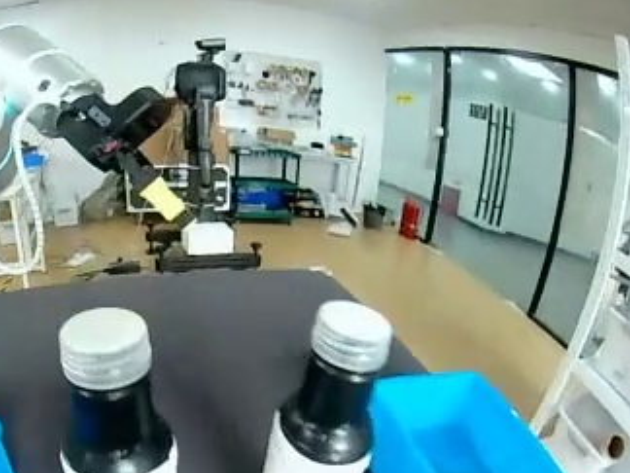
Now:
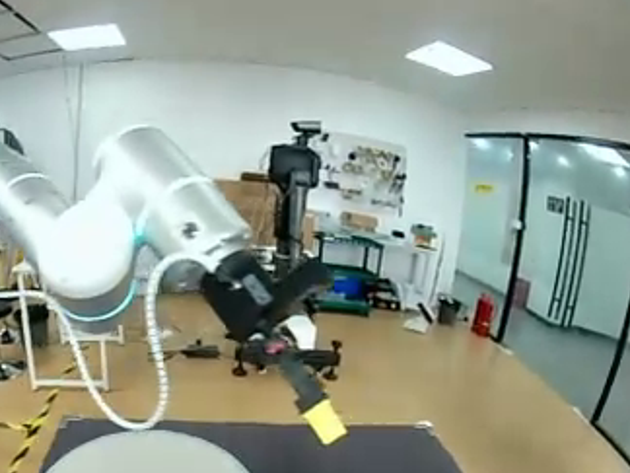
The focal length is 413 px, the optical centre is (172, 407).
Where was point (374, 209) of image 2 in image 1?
[291, 123]
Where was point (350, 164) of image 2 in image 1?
[265, 81]
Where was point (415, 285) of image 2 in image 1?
[337, 193]
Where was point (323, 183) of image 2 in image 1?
[237, 101]
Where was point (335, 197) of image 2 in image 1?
[250, 114]
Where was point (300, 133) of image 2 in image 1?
[204, 51]
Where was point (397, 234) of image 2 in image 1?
[316, 145]
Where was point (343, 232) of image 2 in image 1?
[259, 146]
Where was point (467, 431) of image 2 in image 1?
[397, 320]
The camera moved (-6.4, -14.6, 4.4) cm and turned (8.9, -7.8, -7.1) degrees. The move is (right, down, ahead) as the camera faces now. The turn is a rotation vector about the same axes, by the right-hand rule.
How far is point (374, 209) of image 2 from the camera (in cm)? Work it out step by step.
Match in image 1: (291, 123)
Lens distortion: too large to triangulate
Depth by eye ≈ 362.7 cm
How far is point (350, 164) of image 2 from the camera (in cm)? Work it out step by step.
Match in image 1: (265, 81)
Lens distortion: too large to triangulate
Depth by eye ≈ 341.3 cm
